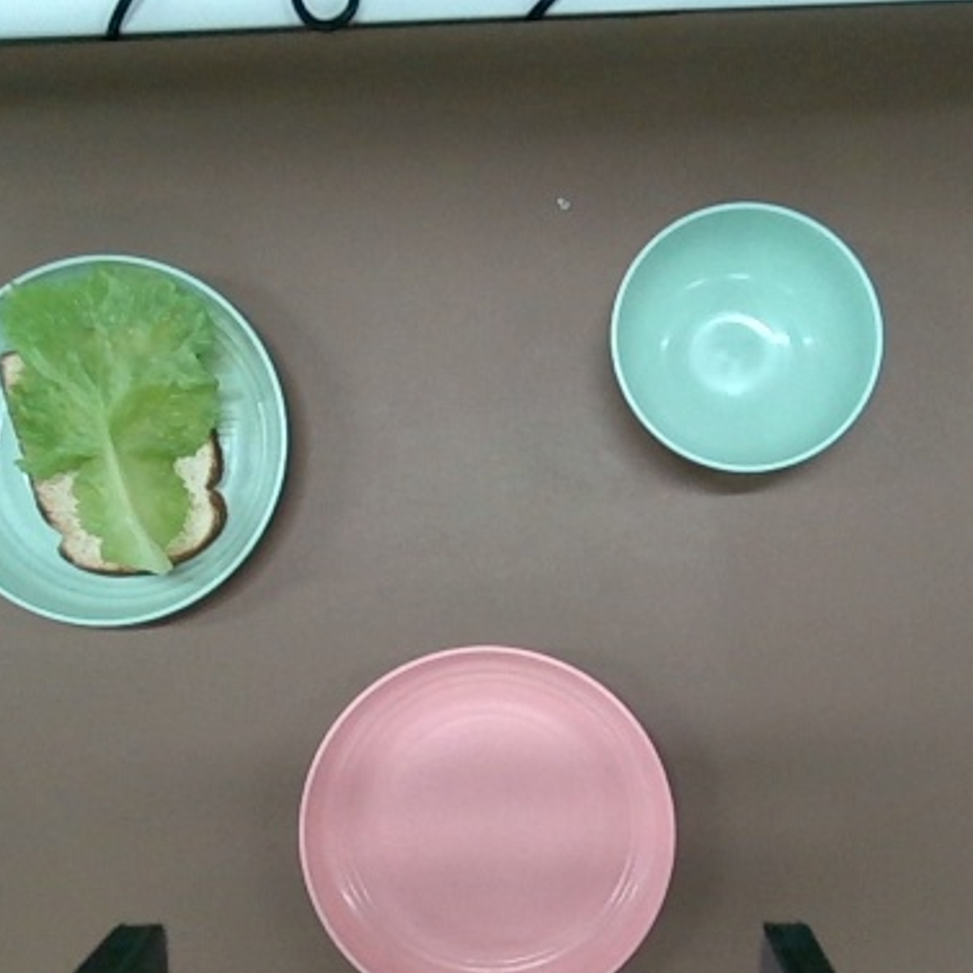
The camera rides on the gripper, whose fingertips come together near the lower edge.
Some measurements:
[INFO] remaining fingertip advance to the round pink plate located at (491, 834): 14.7 inches
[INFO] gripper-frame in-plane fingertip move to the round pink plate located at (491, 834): left: 0.4 inches, down: 4.6 inches
